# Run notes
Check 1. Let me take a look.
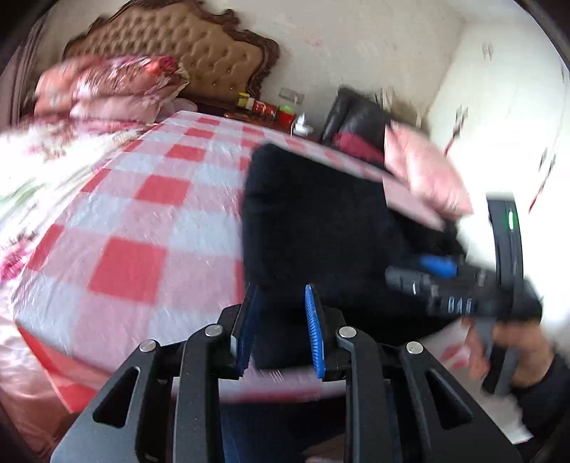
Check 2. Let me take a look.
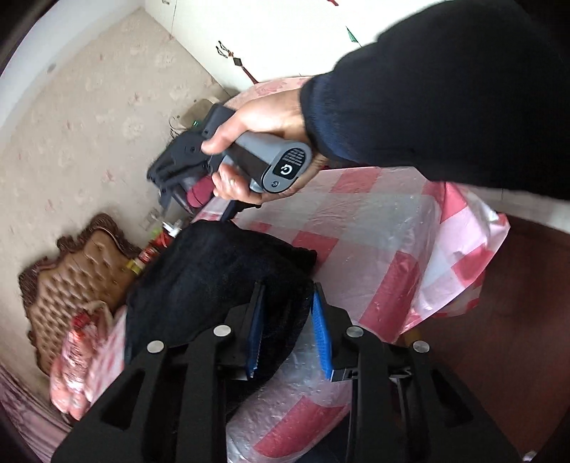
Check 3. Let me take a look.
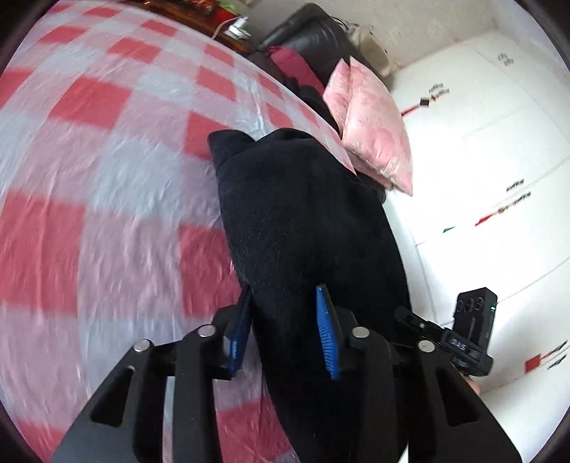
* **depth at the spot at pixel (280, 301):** 12.0 cm
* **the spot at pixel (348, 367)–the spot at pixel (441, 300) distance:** 102.6 cm
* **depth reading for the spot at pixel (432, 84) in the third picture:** 94.7 cm
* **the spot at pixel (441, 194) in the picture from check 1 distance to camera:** 92.0 cm
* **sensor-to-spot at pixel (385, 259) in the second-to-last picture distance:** 14.1 cm
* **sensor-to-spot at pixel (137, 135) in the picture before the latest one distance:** 120.6 cm
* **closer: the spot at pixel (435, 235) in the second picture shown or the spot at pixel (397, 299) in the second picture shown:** the spot at pixel (397, 299) in the second picture shown
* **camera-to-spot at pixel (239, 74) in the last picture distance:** 25.4 cm
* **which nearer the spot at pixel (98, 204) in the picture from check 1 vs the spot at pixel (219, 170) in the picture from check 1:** the spot at pixel (98, 204) in the picture from check 1
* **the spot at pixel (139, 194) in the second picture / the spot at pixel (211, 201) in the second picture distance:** 115.4 cm
